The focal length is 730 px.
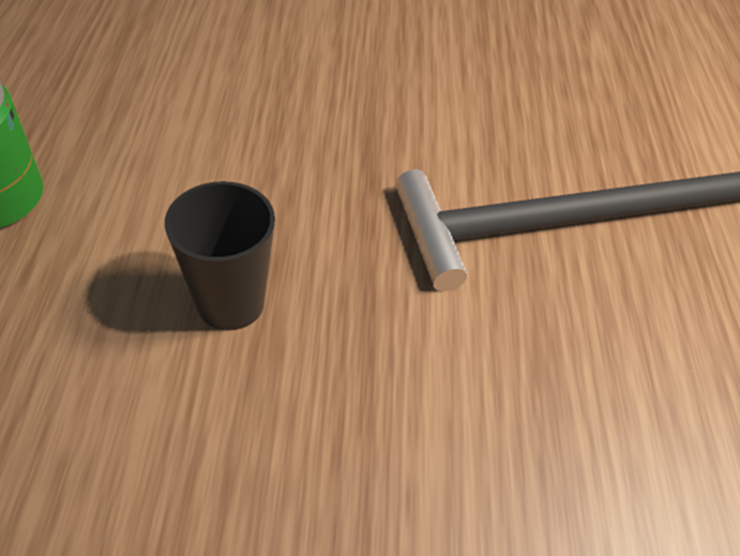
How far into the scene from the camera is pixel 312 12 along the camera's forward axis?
2.618ft

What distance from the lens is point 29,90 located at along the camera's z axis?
0.68 meters

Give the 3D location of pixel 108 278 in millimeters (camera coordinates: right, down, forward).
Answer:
(-199, 0, 548)

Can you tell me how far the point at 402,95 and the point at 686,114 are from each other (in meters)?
0.28

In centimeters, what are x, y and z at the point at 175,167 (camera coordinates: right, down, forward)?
(-17.0, -9.6, 62.9)

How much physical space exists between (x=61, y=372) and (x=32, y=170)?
17.6 centimetres

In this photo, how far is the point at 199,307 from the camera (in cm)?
51.2

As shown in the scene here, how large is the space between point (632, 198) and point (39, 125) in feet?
1.72

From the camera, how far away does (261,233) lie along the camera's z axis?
50.5cm

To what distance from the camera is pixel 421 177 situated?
0.61 meters

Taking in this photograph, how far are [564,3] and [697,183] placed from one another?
32.5cm

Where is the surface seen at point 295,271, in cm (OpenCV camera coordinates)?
(-5.9, -0.5, 56.6)

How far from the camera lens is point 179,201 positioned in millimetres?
480

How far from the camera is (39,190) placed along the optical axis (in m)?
0.58

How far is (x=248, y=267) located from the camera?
46.7 cm

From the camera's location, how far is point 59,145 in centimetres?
63.7
